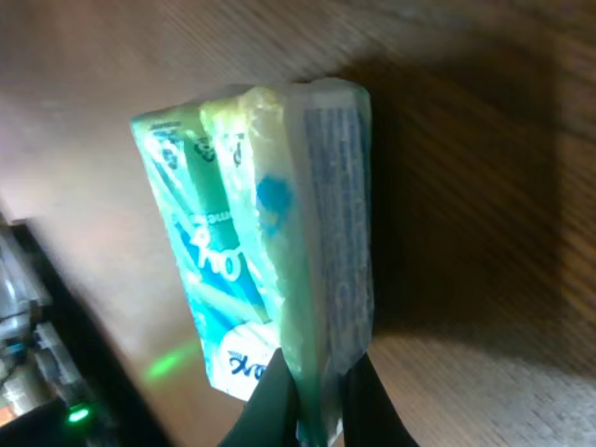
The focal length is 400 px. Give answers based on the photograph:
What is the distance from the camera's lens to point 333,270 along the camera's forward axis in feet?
0.249

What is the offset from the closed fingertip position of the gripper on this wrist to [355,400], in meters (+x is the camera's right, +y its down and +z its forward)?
(0.005, -0.004, -0.027)

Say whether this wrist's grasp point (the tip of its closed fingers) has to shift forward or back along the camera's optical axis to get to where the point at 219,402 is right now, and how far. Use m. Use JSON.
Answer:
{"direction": "forward", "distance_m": 0.103}

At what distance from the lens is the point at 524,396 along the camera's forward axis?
0.262 feet

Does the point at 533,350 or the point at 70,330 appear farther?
the point at 70,330

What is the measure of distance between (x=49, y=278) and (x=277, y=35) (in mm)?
360

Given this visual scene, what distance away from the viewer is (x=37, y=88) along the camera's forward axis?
9.24 inches

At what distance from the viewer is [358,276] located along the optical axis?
0.261 ft

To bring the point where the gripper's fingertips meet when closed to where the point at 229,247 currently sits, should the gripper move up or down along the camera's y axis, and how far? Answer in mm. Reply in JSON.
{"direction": "up", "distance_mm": 29}

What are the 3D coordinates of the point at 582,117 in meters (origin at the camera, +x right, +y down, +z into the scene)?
(0.043, -0.016, 0.058)

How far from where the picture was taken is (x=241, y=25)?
104mm

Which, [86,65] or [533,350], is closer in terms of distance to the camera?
[533,350]

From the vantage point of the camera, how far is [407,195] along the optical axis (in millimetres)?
84

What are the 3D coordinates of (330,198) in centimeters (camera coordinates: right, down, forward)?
(0.6, -0.5, 7.3)

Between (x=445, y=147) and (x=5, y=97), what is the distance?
321 millimetres

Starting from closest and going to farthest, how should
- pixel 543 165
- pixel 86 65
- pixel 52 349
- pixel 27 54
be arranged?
pixel 543 165 < pixel 86 65 < pixel 27 54 < pixel 52 349

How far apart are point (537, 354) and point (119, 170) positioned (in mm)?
178

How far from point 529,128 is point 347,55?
0.130 ft

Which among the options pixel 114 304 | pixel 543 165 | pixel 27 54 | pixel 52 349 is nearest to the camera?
pixel 543 165

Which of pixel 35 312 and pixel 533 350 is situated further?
pixel 35 312

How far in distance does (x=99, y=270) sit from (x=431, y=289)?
0.236 meters

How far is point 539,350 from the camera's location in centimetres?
7.5

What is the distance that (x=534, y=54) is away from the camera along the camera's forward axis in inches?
2.37

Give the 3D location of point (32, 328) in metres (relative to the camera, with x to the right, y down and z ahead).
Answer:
(-0.216, 0.086, 0.338)

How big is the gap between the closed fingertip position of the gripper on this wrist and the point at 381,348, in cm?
2.0

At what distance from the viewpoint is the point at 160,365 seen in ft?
0.796
